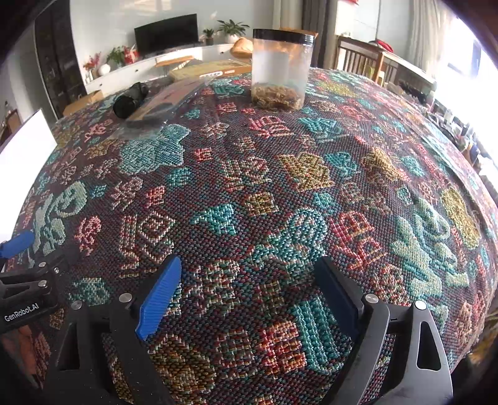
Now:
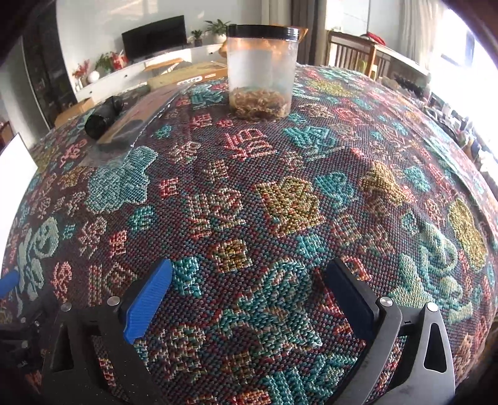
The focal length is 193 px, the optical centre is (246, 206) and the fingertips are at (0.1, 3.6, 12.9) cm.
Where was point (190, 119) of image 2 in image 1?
[216, 106]
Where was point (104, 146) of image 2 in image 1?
[134, 123]
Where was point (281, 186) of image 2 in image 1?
[298, 158]
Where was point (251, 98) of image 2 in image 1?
[270, 92]
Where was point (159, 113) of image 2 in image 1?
[187, 99]
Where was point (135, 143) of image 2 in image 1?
[167, 121]
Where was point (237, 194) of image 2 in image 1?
[264, 161]
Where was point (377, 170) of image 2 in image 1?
[376, 153]
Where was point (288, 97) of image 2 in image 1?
[301, 94]
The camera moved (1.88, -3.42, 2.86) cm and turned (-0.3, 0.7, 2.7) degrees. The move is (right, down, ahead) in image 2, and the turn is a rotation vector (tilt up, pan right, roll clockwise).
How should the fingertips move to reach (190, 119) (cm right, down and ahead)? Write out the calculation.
Match in image 1: (216, 106)
Lens distortion: too large to triangulate
Depth by eye ≈ 22.5 cm
Right of the camera ≈ -7.2 cm
Down from the camera ≈ -11.2 cm
From the fingertips = (right, down, depth) − fingertips = (-7.2, -11.2, 22.5) − (0.1, 3.6, 12.9) = (-7.3, -14.8, 9.6) cm
Is that point where the fingertips would close? no
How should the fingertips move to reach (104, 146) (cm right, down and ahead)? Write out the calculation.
Match in image 1: (134, 123)
Lens distortion: too large to triangulate
Depth by eye ≈ 19.7 cm
Right of the camera ≈ -18.9 cm
Down from the camera ≈ -8.0 cm
From the fingertips = (right, down, depth) − fingertips = (-18.9, -8.0, 19.7) − (0.1, 3.6, 12.9) = (-19.0, -11.6, 6.8) cm
Is that point where the fingertips would close? no
